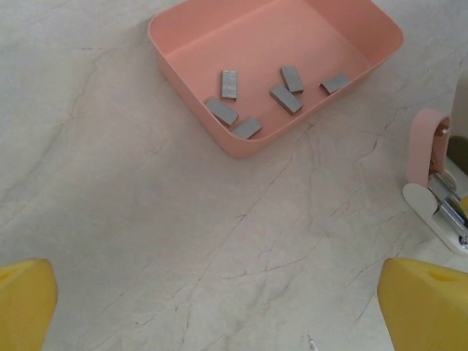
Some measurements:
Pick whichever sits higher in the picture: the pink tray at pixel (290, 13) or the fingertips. In the picture, the pink tray at pixel (290, 13) appears higher than the fingertips.
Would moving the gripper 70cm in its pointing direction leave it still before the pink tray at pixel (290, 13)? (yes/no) no
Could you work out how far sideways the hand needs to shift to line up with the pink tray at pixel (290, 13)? Roughly 74mm right.
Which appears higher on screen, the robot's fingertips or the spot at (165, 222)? The spot at (165, 222) is higher in the photo.
